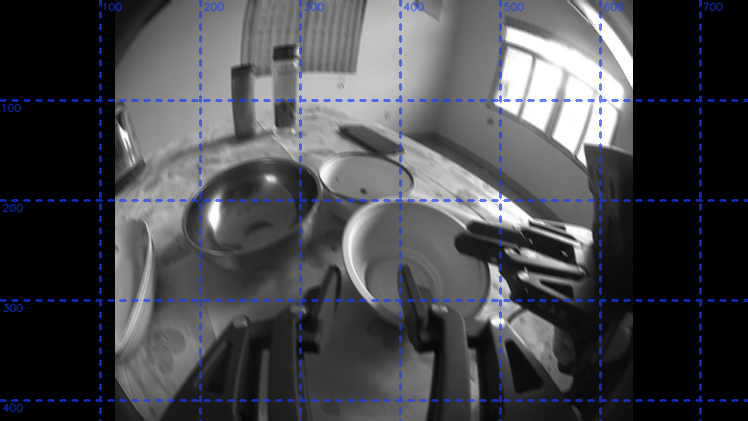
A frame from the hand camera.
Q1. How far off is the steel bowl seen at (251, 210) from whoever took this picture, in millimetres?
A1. 181

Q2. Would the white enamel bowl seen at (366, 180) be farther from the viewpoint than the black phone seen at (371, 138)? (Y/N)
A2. N

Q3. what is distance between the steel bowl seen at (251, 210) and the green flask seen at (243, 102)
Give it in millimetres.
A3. 343

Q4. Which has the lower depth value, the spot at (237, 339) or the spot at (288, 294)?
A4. spot at (237, 339)

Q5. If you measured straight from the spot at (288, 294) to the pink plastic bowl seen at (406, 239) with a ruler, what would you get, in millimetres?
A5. 115

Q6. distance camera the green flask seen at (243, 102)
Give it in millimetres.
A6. 327

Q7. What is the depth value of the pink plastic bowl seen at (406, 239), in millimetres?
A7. 180

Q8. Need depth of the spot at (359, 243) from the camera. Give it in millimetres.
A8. 155

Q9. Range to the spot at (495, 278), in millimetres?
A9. 187

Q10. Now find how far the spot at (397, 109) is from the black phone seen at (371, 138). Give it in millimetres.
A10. 2342

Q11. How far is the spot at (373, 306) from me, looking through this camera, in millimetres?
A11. 101

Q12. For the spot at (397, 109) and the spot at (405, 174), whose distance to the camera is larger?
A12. spot at (397, 109)

